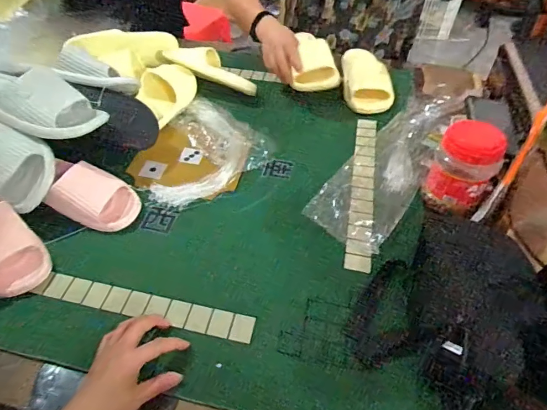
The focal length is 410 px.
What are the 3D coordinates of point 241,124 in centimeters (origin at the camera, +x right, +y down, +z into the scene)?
(-6.1, -15.5, 79.0)

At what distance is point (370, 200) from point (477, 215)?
0.530 ft

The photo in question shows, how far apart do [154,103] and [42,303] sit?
1.383 feet

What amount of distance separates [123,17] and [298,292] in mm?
929

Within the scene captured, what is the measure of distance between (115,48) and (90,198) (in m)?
0.436

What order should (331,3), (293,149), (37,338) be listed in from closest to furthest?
(37,338), (293,149), (331,3)

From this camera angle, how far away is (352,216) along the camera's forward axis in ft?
2.245

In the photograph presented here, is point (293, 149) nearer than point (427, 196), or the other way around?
point (427, 196)

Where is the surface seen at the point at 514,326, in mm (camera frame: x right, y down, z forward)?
(303, 154, 544)

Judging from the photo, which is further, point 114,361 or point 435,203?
point 435,203

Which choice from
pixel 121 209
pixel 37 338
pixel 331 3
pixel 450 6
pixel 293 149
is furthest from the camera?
pixel 450 6

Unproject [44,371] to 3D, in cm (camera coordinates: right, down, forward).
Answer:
(-28.5, 20.7, 49.2)

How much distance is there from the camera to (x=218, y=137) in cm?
80.4

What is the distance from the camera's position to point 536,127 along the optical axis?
0.533 m

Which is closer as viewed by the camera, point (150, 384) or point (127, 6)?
point (150, 384)

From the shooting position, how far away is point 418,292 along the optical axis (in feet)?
1.954

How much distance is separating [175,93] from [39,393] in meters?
0.570

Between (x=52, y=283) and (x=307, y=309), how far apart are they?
36.3 cm

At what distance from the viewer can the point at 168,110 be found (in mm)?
809

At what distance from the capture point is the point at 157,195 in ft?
2.242

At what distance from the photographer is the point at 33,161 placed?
610mm

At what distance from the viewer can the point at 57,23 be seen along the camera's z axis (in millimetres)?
1097

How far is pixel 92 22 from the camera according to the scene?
1.086m
